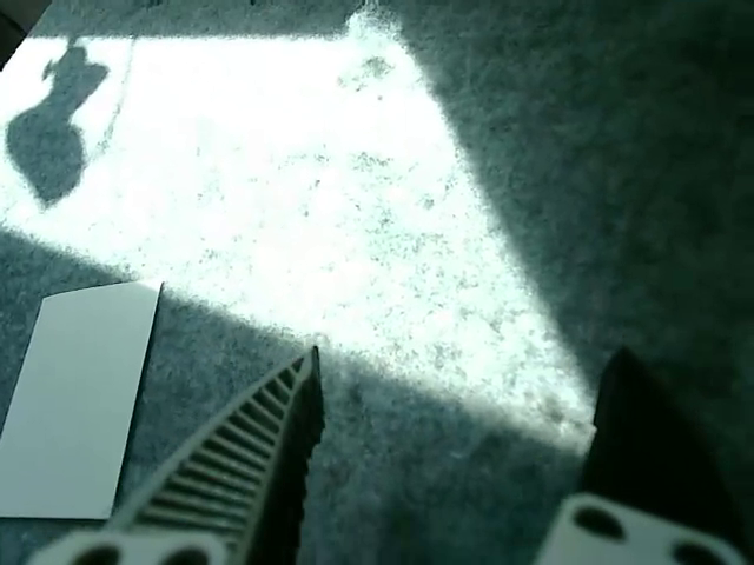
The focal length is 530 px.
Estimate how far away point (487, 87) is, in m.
0.20
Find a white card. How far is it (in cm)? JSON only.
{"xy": [77, 399], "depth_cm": 20.3}
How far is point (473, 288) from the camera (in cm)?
16.4
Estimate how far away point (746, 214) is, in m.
0.14
